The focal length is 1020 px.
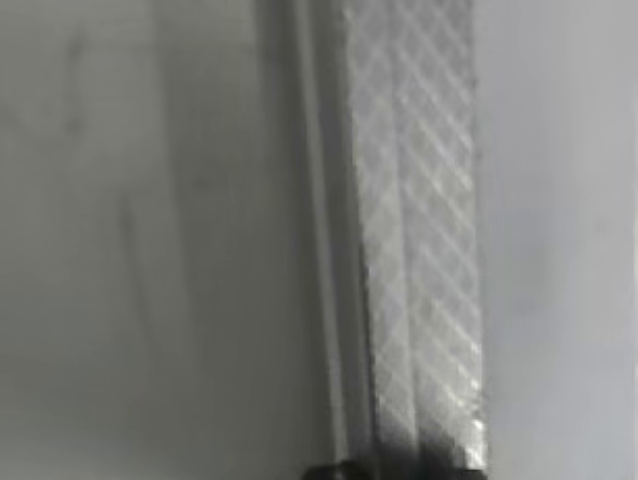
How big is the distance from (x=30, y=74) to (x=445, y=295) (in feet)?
0.16

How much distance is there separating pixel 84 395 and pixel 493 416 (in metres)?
0.05

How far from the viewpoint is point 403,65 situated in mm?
109

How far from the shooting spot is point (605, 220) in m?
0.13

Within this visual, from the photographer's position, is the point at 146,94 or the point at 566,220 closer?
the point at 146,94

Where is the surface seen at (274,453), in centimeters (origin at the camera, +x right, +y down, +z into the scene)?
(-0.5, 2.5, 12.0)

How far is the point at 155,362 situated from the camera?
0.374ft

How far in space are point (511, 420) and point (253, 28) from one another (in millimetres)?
62

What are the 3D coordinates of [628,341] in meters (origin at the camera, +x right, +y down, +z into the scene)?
(0.042, 0.014, 0.138)

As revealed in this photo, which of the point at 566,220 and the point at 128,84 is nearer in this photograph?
the point at 128,84

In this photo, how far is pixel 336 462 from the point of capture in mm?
122

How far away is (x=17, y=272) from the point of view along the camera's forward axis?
0.11 meters

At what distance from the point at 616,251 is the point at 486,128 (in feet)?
0.09

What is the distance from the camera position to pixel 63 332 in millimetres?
112

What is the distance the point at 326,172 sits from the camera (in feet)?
0.37

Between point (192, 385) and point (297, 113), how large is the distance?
0.03 meters

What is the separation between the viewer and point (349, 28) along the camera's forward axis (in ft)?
0.35

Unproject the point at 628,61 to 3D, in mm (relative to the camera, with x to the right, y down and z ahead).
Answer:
(40, -23, 131)

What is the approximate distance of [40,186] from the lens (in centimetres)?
10.8
